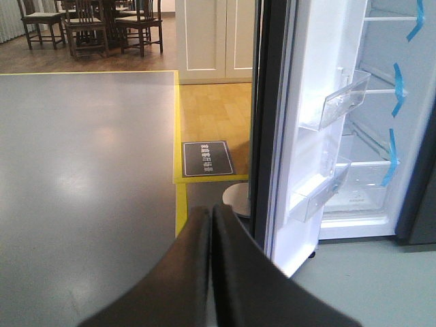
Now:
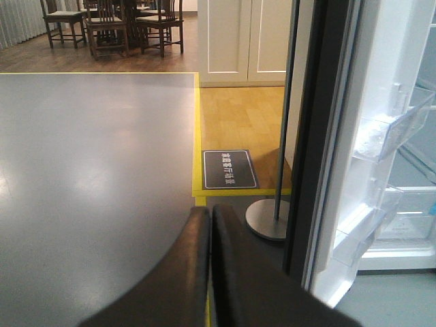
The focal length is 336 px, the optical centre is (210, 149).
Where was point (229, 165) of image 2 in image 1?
[208, 154]
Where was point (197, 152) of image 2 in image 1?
[177, 144]
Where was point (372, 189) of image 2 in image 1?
[326, 161]
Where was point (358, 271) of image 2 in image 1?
[320, 239]
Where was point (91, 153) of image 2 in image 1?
[75, 148]
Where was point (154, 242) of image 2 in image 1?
[139, 224]
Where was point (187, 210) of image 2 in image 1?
[168, 196]
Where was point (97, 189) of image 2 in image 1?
[82, 180]
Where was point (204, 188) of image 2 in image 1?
[183, 176]
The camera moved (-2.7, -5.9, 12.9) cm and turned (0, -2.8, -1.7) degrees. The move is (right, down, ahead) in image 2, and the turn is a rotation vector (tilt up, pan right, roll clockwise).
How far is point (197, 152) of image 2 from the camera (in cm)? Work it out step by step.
Match in image 1: (177, 144)
Lens distortion: small
Without the rotation = (177, 144) rotated by (0, 2.8, 1.7) degrees = (194, 143)
Disparity in y = 143 - 152 = -9 px, too small to triangulate
Estimated depth ≈ 214.6 cm
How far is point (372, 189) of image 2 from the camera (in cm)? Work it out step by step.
Match in image 1: (326, 161)
Lens distortion: small
Without the rotation = (326, 161) rotated by (0, 2.8, 1.7) degrees = (344, 165)
Disparity in x = 344 - 372 = -28 px
Pixels from centre = 344 - 210 = 134 px
Depth = (focal length · move right - pixels from centre · move ahead) / disparity = (336 · (-2.7) - 134 · 12.9) / (-28) = (-907.2 - 1728.6) / (-28) = -2635.8 / (-28) = 94.1 cm
